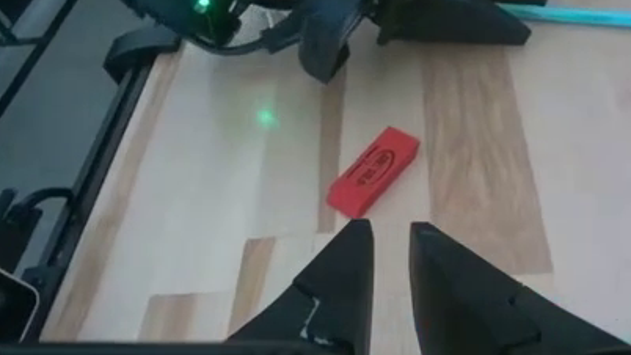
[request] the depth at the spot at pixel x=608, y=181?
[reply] That's 8.2 inches.
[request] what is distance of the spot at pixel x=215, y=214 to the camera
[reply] The depth is 10.3 inches.
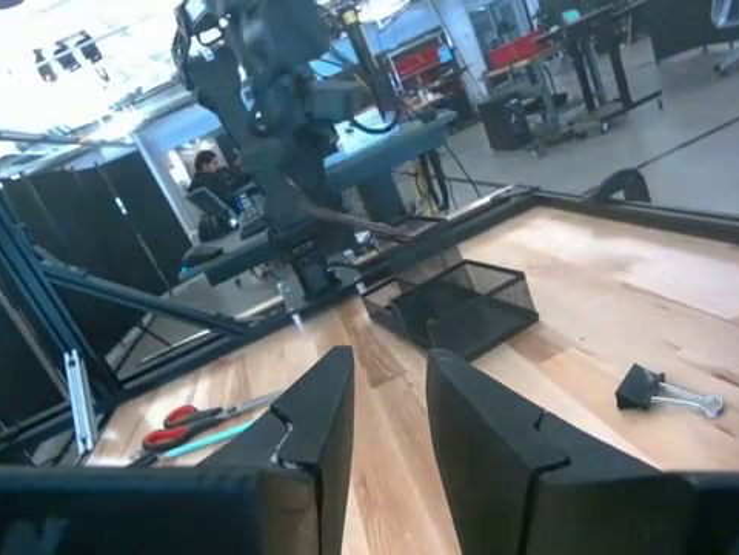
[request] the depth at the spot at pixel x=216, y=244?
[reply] That's 51.9 inches.
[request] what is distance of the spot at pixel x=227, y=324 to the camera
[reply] The depth is 29.6 inches.
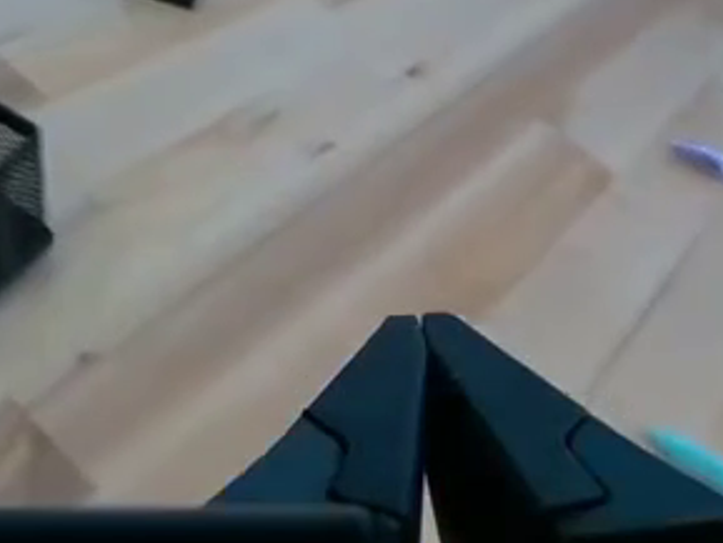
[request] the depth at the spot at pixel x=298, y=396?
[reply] That's 10.3 inches.
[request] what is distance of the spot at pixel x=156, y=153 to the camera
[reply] The depth is 12.0 inches.
